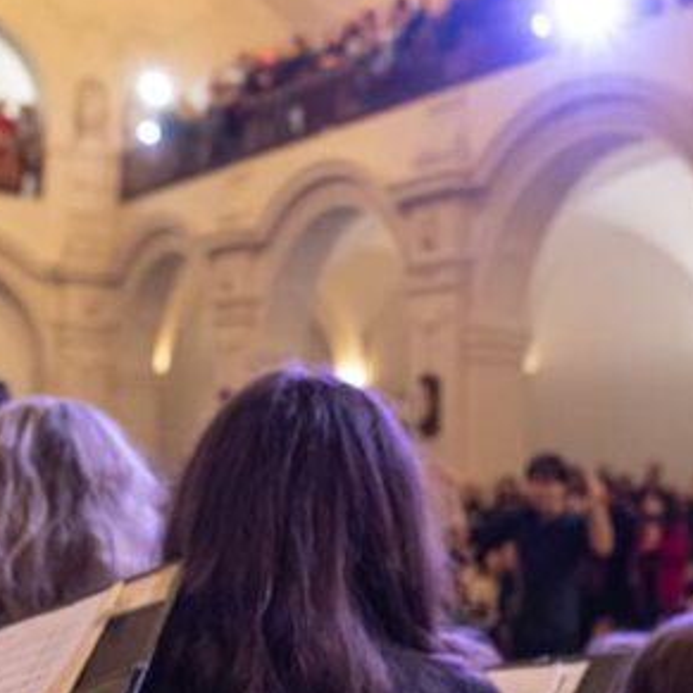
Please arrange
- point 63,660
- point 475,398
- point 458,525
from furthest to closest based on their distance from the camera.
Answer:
point 475,398 → point 458,525 → point 63,660

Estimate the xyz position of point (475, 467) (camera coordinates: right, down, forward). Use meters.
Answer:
(1.08, 1.03, 13.50)

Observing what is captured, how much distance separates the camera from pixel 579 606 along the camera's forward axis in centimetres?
1047

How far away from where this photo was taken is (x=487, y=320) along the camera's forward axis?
13.6 meters

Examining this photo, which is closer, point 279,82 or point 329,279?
point 279,82

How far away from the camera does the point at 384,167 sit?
1467 cm

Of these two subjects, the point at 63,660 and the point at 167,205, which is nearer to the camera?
the point at 63,660

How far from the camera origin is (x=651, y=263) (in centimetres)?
1858

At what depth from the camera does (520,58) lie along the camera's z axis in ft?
43.3

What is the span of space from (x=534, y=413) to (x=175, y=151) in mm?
5284

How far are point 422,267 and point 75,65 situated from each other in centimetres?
806

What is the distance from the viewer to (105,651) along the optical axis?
148 cm

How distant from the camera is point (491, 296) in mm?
13567

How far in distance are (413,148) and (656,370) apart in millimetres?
5817

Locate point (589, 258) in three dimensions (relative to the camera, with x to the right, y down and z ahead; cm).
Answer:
(283, -102, 1875)

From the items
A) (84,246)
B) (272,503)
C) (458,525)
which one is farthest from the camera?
(84,246)

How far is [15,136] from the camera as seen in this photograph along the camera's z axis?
19.9 meters

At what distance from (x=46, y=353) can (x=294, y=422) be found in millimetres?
18072

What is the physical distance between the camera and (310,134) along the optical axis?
15830 mm

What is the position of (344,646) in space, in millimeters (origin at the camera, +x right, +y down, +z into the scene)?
(-3, 327, 1736)

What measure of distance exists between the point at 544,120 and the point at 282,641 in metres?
11.4

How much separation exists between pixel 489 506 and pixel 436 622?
10601 millimetres

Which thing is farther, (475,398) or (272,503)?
(475,398)
